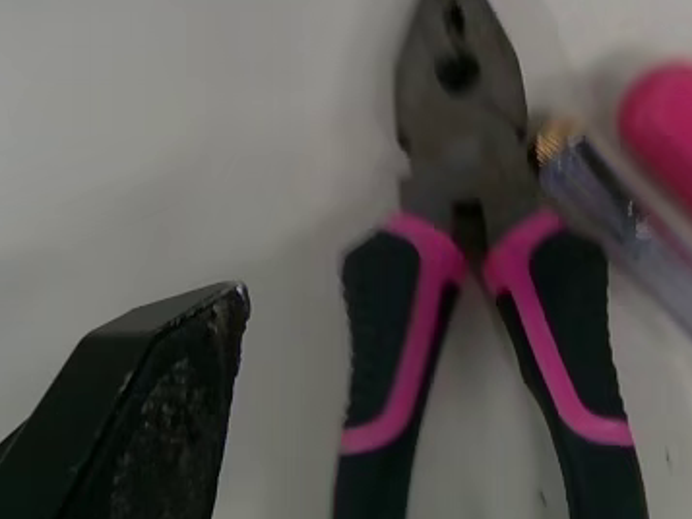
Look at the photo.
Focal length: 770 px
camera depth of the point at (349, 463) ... 12.9 centimetres.
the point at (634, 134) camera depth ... 14.6 centimetres.
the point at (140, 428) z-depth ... 7.1 centimetres.
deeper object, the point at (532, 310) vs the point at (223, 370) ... The point at (532, 310).
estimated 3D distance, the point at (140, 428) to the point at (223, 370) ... 2.5 centimetres.
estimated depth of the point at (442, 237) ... 13.8 centimetres.
